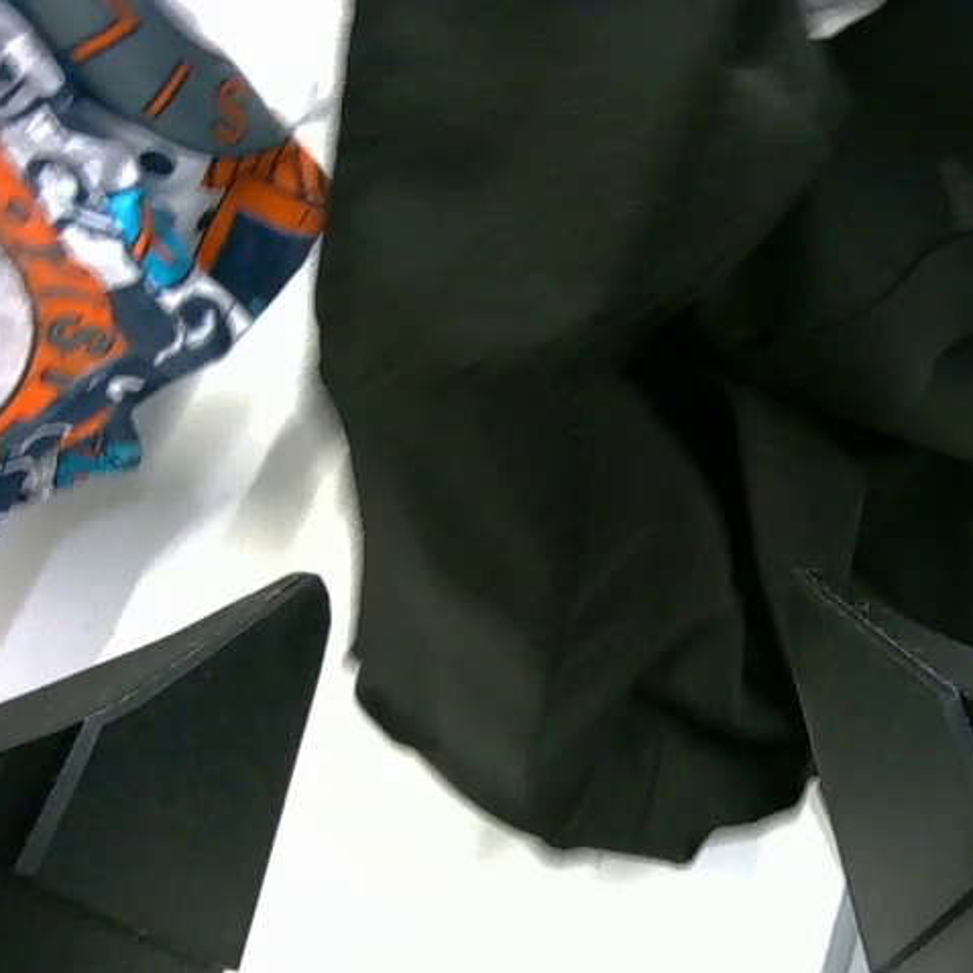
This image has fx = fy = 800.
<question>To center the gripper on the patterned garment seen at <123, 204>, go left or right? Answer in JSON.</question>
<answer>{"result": "left"}</answer>
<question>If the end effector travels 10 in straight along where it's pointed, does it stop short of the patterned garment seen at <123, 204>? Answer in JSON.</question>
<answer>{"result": false}</answer>
